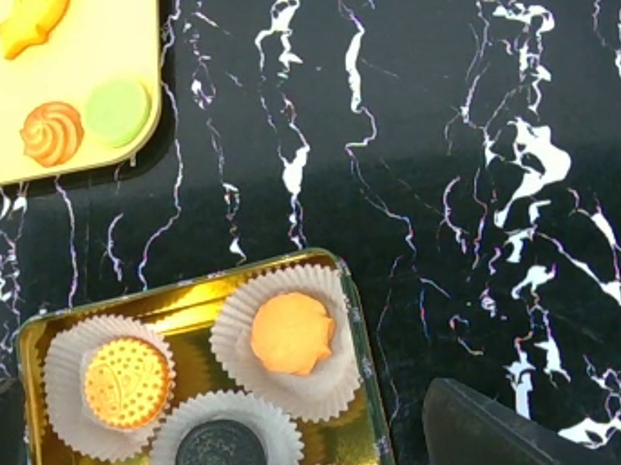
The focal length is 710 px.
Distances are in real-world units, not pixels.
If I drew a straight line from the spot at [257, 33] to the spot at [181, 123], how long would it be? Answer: about 6.9 cm
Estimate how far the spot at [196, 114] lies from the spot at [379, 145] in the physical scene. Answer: about 11.0 cm
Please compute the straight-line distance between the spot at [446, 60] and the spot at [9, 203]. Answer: about 27.1 cm
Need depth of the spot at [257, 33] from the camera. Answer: about 43.0 cm
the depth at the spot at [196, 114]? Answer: about 42.2 cm
